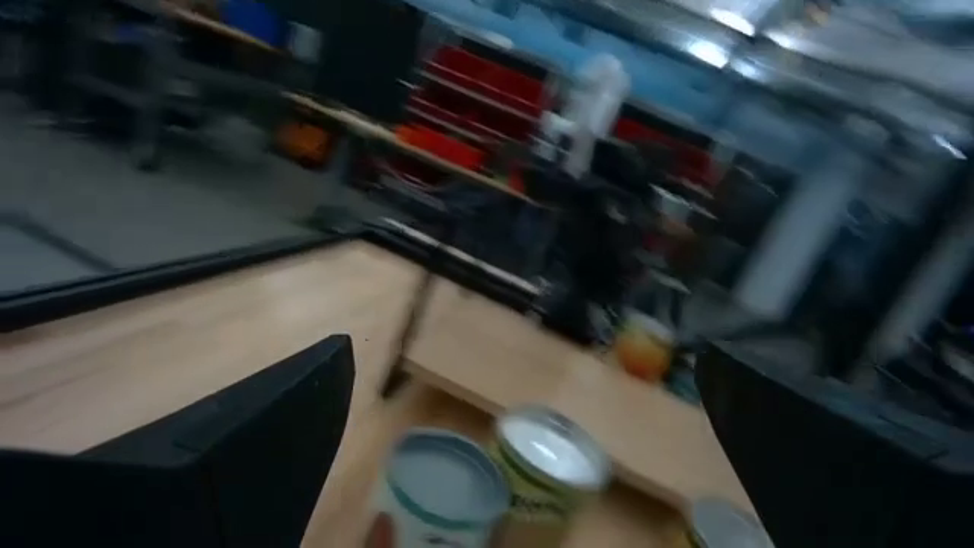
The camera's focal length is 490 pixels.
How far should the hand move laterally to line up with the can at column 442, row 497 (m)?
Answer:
0.034 metres to the left.
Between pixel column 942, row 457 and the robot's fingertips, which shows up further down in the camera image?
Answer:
Pixel column 942, row 457.
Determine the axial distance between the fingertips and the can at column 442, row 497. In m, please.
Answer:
About 0.090 metres.
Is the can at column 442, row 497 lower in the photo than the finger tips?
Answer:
Yes.
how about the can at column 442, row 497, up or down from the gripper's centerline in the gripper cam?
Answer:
Down.
